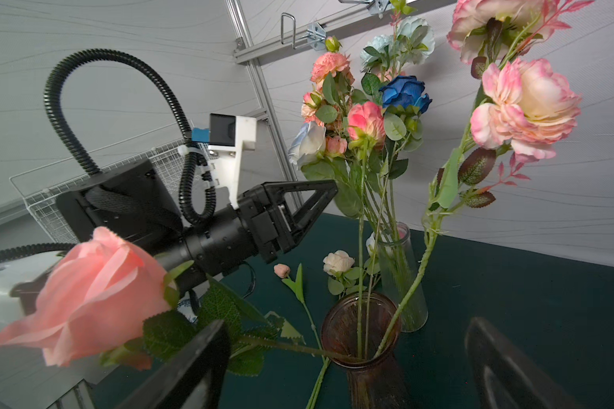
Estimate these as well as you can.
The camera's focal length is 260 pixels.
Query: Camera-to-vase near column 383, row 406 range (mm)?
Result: 340 mm
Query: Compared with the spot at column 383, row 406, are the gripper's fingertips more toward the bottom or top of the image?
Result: top
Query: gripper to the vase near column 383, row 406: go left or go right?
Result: right
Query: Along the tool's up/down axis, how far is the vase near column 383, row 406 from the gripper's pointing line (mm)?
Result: down by 301 mm
